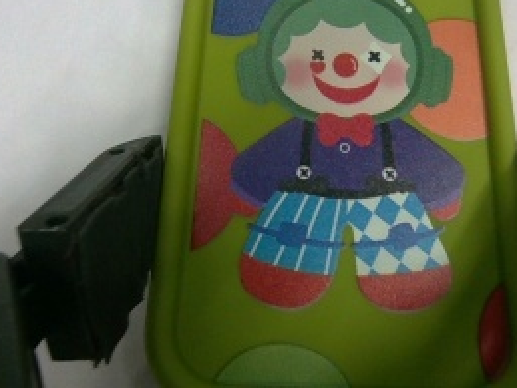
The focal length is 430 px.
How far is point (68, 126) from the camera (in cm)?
10.6
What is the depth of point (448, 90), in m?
0.087
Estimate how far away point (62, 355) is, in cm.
6.0
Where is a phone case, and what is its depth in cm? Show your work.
Position in the image: (341, 271)
Opposite edges: (168, 149), (516, 149)
Size in the image = 516 − 168 = 348 px
Real size ≈ 6.8 cm
Depth = focal length × real size ÷ size in the image = 430 × 6.8 ÷ 348 = 8.4 cm
